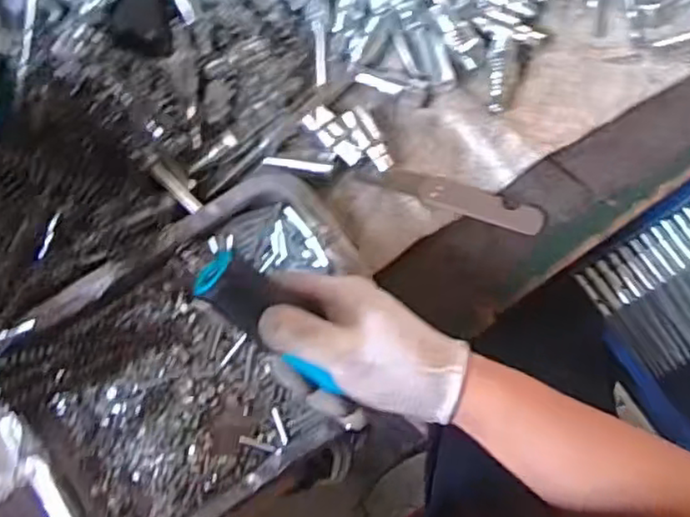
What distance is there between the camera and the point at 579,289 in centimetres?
65.5

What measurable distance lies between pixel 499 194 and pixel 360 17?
0.169 metres

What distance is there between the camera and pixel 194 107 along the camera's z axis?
49.5 cm

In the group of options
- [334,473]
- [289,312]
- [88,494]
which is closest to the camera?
[289,312]

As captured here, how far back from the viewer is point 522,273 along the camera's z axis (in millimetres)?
472

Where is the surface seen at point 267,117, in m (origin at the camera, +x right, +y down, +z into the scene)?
(-0.057, -0.104, 0.496)

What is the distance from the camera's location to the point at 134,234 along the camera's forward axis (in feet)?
1.563

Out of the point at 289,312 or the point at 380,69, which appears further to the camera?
the point at 380,69

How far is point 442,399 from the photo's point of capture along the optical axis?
380mm

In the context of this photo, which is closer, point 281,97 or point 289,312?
point 289,312

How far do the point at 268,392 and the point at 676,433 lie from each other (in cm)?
38.2

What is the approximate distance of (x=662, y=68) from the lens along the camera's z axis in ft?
1.558

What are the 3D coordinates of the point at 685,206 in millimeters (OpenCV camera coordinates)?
(345, -53, 659)

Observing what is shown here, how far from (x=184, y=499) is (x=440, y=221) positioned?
26.2 cm

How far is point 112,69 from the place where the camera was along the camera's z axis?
464mm

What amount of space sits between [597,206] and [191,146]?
0.299 metres

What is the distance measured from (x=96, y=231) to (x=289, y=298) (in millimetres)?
176

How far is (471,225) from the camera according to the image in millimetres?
476

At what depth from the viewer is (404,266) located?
47.9 centimetres

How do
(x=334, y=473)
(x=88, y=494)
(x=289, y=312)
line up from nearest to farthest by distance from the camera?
(x=289, y=312)
(x=88, y=494)
(x=334, y=473)

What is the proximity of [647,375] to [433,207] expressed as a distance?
0.303 m

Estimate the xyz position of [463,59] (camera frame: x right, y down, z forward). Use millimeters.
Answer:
(86, -144, 481)
